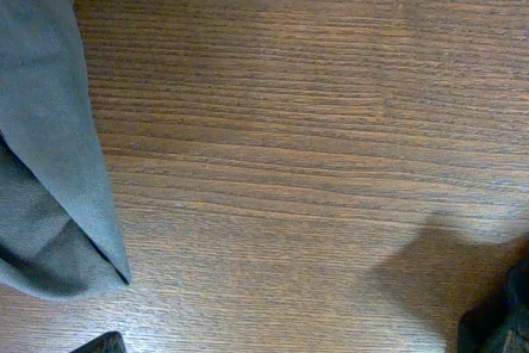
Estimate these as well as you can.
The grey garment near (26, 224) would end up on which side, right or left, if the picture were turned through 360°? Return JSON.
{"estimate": "left"}
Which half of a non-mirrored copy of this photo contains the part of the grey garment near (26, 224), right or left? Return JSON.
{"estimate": "left"}
